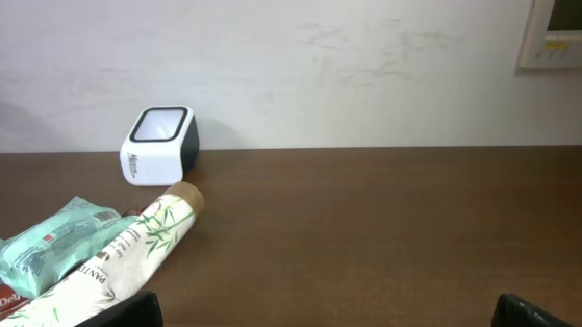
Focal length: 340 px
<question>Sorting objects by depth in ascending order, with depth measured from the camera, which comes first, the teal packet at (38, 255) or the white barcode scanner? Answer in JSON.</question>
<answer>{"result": "the teal packet"}</answer>
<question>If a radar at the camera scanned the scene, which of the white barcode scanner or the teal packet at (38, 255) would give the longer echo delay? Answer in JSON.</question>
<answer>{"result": "the white barcode scanner"}</answer>
